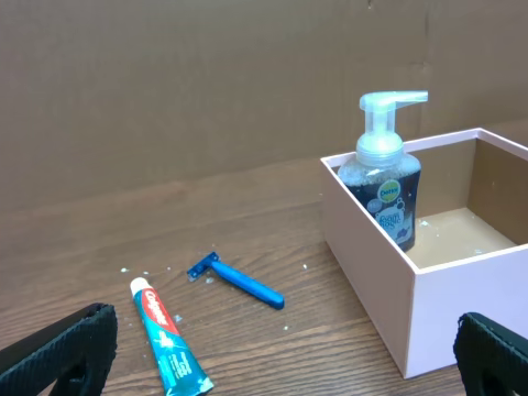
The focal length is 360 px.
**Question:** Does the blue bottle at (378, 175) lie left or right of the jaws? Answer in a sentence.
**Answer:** Relative to the gripper, the blue bottle at (378, 175) is on the right.

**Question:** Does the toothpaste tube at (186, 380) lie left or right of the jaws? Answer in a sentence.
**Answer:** Relative to the gripper, the toothpaste tube at (186, 380) is on the left.

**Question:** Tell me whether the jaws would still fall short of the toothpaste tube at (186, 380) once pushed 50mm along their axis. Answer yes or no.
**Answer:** yes

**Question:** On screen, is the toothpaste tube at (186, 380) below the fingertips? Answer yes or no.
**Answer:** Yes.

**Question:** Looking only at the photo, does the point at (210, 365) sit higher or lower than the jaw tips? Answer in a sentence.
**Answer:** The point at (210, 365) is lower in the photo.

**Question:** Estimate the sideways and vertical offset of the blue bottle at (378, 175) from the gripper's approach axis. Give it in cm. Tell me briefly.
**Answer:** Move 8.7cm right and 5.3cm down.

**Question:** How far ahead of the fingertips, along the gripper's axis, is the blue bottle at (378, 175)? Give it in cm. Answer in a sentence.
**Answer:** Only counting the approach direction, the blue bottle at (378, 175) is forward of the fingertip plane by 23.4cm.

